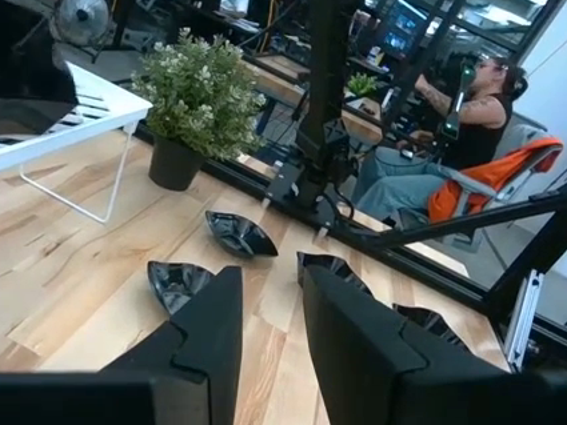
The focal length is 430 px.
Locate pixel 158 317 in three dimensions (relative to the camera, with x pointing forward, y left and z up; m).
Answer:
(0.409, 0.122, -0.102)

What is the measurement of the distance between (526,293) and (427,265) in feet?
0.485

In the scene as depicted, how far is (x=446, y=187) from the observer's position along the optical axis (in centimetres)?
214.1

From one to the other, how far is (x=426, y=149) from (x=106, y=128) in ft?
6.833

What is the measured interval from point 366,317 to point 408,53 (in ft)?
10.941

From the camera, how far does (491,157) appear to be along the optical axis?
2237 mm

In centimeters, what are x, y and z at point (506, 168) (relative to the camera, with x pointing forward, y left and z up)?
(212.9, -103.0, 20.5)

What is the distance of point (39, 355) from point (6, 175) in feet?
0.889

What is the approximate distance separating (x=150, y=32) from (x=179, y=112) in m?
3.769

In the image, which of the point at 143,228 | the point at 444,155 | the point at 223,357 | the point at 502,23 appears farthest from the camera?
the point at 502,23

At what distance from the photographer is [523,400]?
1.53 inches

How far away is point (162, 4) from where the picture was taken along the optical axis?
3742mm

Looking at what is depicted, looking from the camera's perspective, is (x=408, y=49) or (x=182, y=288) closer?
(x=182, y=288)

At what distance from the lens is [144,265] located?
46.6cm

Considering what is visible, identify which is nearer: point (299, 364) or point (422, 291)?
point (299, 364)

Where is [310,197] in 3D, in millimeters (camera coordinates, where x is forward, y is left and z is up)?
(745, -43, 25)

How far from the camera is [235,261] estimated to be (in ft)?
1.824

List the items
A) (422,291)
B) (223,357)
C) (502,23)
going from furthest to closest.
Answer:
(502,23)
(422,291)
(223,357)

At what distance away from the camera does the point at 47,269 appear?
39.4cm

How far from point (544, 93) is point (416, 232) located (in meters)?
3.489

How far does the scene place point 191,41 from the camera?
22.53 inches

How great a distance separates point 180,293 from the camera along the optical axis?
16.70 inches

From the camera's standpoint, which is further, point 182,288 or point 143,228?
point 143,228
